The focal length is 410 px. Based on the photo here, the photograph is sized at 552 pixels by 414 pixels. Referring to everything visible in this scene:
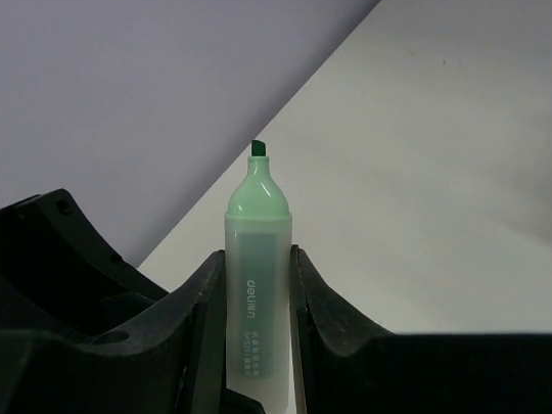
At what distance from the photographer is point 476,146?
16.73 inches

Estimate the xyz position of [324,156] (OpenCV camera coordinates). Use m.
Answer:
(0.063, -0.065, 0.524)

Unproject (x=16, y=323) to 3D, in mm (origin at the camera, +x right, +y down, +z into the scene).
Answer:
(-79, 35, 121)

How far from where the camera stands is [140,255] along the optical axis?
615mm

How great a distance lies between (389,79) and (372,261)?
0.267 metres

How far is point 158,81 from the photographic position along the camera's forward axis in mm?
518

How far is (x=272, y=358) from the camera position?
0.145 meters

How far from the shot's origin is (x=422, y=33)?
560mm

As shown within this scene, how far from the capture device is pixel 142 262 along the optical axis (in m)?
0.623

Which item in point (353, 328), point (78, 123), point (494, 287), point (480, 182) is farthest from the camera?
point (78, 123)

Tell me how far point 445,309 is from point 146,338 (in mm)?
336

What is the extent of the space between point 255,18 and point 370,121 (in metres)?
0.217

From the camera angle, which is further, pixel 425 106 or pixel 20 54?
pixel 425 106

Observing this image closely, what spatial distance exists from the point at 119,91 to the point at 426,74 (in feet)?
1.271

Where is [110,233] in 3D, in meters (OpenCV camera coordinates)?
(-0.235, 0.038, 0.572)

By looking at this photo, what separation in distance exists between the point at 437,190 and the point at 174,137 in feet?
1.154

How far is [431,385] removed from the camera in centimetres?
3.1

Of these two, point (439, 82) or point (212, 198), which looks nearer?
point (439, 82)

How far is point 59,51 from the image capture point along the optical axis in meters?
0.440

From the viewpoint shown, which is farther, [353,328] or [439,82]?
[439,82]

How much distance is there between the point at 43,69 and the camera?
43.8 cm

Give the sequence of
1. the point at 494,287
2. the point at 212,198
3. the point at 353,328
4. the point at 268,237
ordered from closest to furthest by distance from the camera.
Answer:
1. the point at 353,328
2. the point at 268,237
3. the point at 494,287
4. the point at 212,198

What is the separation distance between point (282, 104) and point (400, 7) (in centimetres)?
23.1
